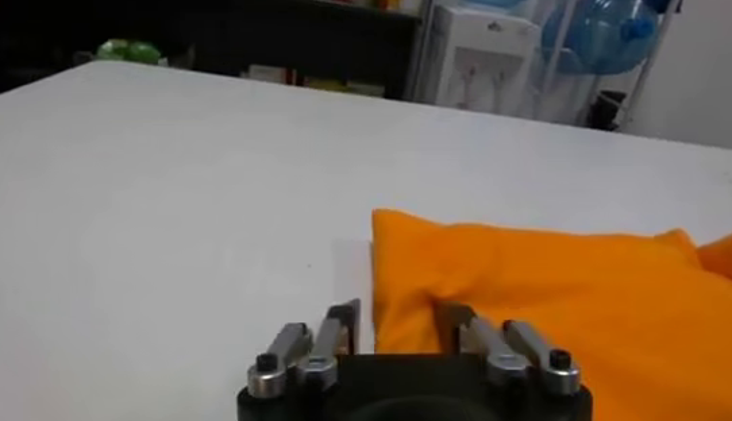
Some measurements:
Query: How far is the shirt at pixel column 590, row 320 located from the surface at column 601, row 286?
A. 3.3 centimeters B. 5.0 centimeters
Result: A. 3.3 centimeters
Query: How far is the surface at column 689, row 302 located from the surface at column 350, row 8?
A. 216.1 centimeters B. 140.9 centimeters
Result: B. 140.9 centimeters
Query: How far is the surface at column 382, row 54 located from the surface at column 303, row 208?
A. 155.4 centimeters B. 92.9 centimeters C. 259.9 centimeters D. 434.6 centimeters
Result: A. 155.4 centimeters
